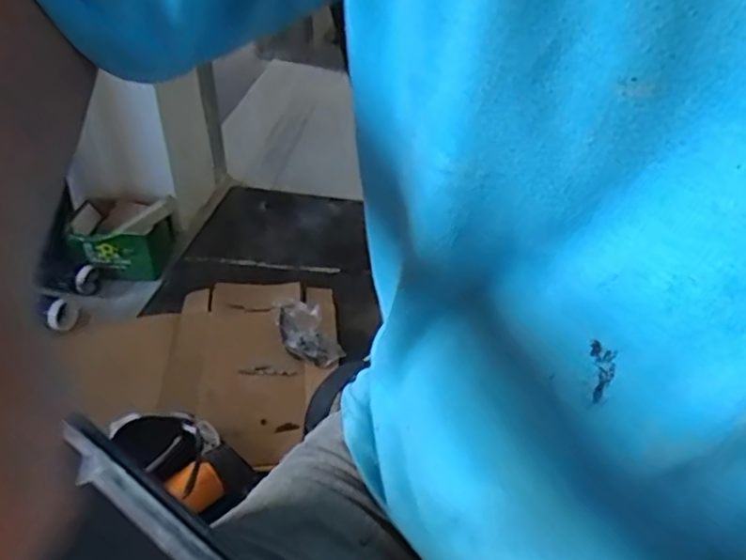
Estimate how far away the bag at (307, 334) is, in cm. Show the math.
Edge pixels: (288, 301), (324, 368)
True size: about 11.1 cm
Size in the image = sqrt((324 - 288)^2 + (368 - 301)^2) = 76 px
Focal length: about 640 px
Depth = focal length * true size / size in the image = 640 * 11.1 / 76 = 93.5 cm
